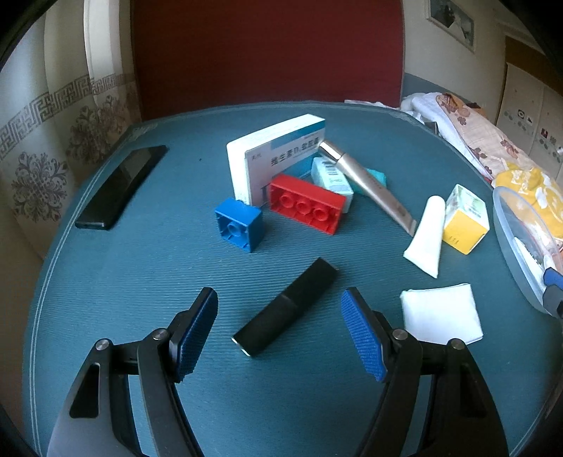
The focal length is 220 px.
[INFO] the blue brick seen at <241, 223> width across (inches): 1.7
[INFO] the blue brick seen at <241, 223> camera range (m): 0.151
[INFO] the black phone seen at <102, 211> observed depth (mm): 189
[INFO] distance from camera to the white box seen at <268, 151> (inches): 6.6
